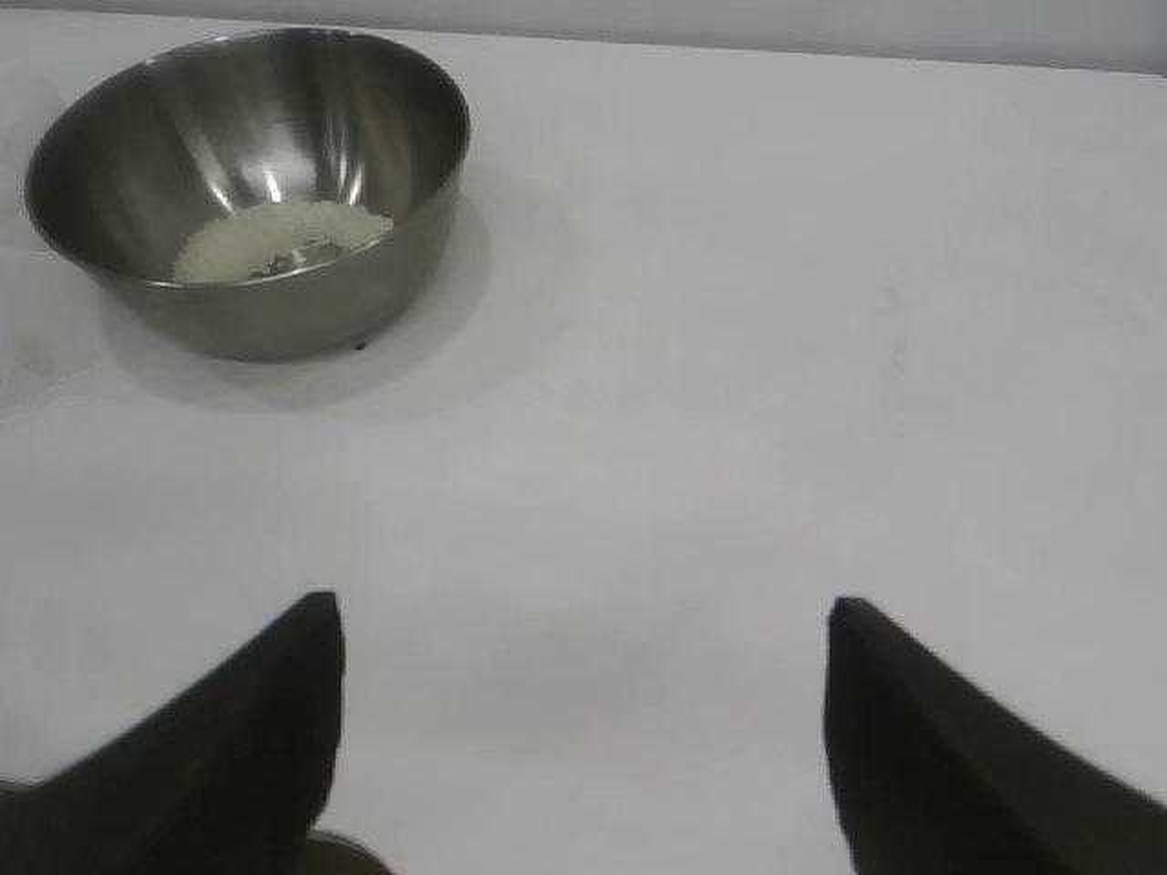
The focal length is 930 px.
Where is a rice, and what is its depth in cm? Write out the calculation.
Location: (278, 239)
Endpoints: (177, 259), (382, 215)
Apparent span = sqrt((382 - 177)**2 + (259 - 215)**2) = 210 px
Actual span ~ 10.5 cm
Depth = focal length * actual span / apparent span = 930 * 10.5 / 210 = 46.5 cm
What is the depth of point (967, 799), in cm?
8.5
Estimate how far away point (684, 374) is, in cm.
43.9
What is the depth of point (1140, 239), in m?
0.502
